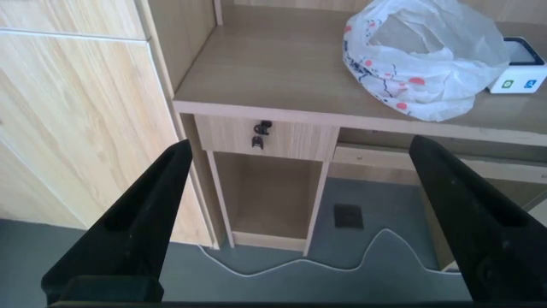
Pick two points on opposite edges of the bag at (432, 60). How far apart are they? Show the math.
Physical span ≈ 27.5 cm
Opposite edges: (344, 60), (509, 60)
Span in pixels = 509 − 344 = 165 px
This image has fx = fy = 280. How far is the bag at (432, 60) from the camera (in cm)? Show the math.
Depth = focal length × physical span / span in pixels = 280 × 27.5 / 165 = 46.7 cm
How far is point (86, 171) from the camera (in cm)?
68.9
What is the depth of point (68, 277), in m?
0.067
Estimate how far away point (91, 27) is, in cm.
41.9
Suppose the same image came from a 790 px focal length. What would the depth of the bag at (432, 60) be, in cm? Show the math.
Depth = focal length × physical span / span in pixels = 790 × 27.5 / 165 = 131.7 cm
